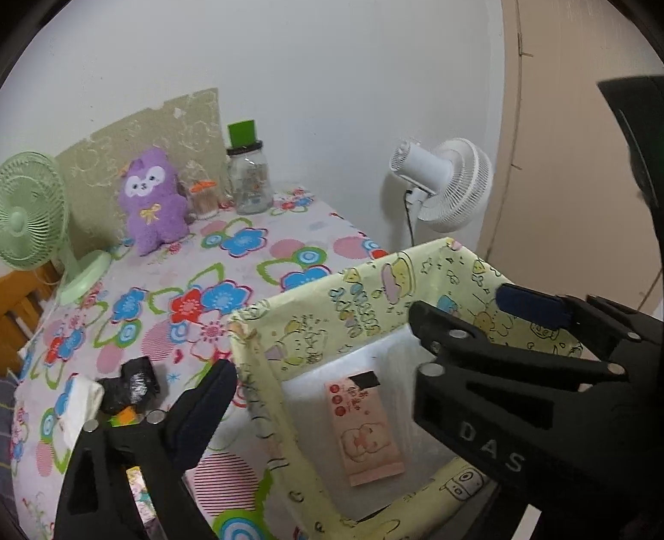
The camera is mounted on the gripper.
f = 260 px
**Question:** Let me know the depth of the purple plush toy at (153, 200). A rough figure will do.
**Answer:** 409 millimetres

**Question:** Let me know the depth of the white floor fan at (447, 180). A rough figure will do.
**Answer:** 629 millimetres

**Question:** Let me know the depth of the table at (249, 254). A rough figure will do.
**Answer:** 390 millimetres

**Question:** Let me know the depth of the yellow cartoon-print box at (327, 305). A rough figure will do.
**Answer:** 183 millimetres

